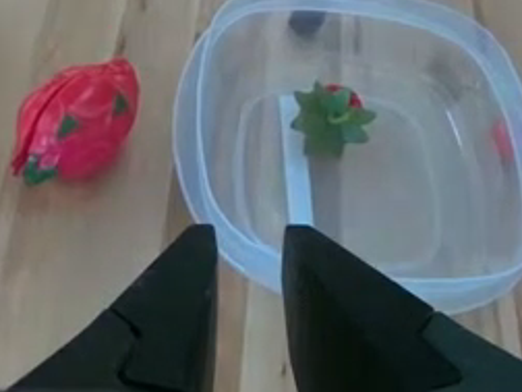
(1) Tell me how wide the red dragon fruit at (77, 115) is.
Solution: Around 0.054 m, I'd say.
